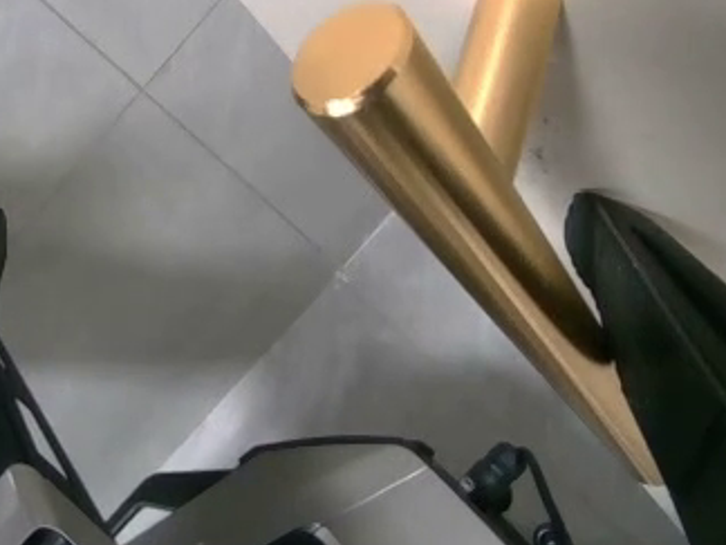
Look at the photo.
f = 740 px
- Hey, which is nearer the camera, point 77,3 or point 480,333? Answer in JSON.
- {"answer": "point 77,3"}
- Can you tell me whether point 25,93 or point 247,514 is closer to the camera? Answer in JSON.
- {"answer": "point 25,93"}
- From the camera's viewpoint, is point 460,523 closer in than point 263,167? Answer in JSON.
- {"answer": true}
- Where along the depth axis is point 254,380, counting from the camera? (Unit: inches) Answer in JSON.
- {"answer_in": 39.1}
